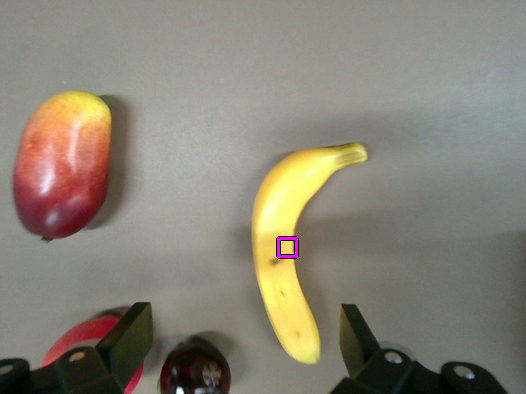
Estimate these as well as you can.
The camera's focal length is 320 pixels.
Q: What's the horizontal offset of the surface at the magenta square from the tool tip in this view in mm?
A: About 27 mm to the right.
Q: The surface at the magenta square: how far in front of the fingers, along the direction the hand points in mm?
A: About 84 mm along the axis.
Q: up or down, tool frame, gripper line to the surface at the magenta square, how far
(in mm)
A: I'd say 19 mm up.
